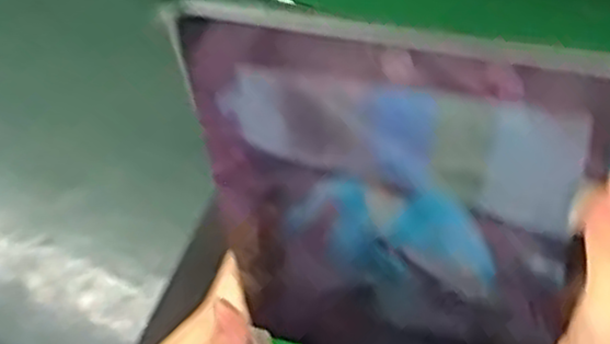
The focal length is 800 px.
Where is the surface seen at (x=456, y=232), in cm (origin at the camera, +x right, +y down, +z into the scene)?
(6.5, 2.6, 33.9)

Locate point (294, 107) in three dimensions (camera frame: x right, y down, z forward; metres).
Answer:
(-0.004, -0.026, 0.322)

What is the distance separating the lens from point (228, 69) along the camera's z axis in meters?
0.314

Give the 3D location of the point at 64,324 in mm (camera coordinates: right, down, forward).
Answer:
(-167, 106, 609)

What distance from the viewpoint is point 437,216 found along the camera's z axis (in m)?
0.338

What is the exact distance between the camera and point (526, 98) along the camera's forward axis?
275 mm

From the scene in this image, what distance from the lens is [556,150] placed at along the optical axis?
0.289 meters

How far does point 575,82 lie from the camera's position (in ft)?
0.860

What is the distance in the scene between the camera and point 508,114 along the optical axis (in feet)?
0.933

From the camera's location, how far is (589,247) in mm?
308

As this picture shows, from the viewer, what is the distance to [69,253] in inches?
24.58

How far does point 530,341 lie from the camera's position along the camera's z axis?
37.6cm
